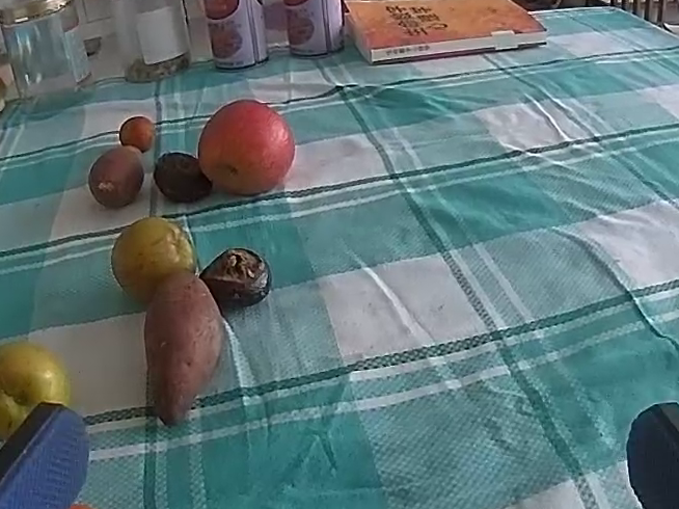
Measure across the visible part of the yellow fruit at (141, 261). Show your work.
Real span ≈ 4.8 cm
Opposite edges: (116, 279), (185, 232)
Span in pixels = √((185 - 116)² + (279 - 232)²) = 83 px
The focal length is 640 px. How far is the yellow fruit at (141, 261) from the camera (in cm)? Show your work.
Depth = focal length · real span / span in pixels = 640 · 4.8 / 83 = 37.0 cm
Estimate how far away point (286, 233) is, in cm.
41.4
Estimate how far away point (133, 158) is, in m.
0.46
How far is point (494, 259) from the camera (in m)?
0.37
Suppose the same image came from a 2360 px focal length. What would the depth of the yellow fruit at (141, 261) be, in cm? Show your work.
Depth = focal length · real span / span in pixels = 2360 · 4.8 / 83 = 136.5 cm
